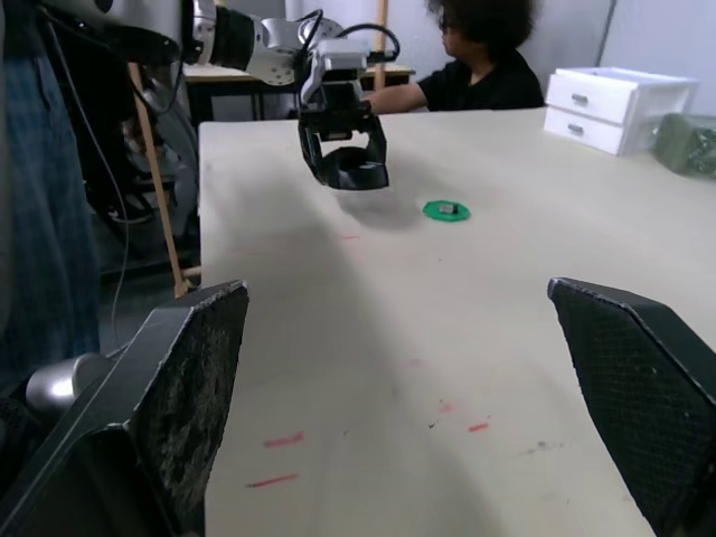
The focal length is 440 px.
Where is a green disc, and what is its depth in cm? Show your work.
Location: (446, 212)
Edges: (423, 210), (469, 210)
Span in pixels = 469 - 423 = 46 px
Physical span: about 4.9 cm
Distance = focal length * physical span / span in pixels = 440 * 4.9 / 46 = 46.9 cm
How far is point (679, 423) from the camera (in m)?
0.062
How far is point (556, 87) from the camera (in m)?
0.799
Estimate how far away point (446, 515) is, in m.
0.187
